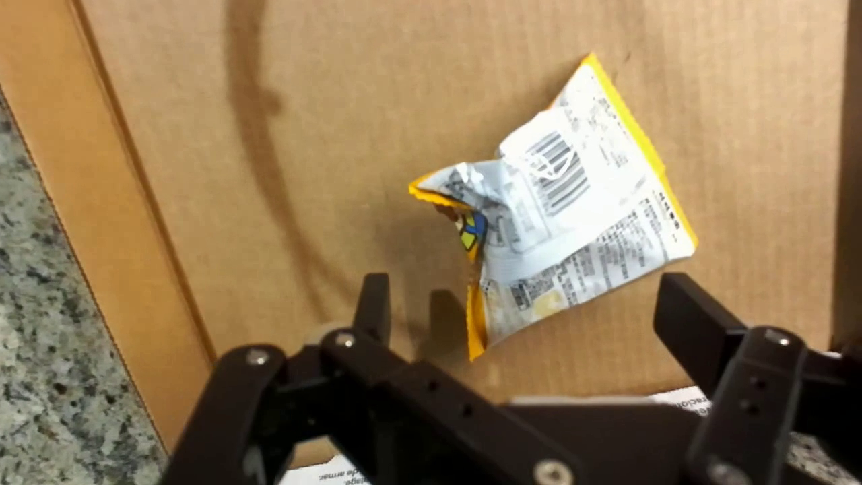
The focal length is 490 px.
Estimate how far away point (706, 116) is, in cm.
19.8
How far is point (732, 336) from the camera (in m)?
0.125
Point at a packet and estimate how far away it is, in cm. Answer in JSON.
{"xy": [564, 209], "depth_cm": 17.2}
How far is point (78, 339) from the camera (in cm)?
21.3
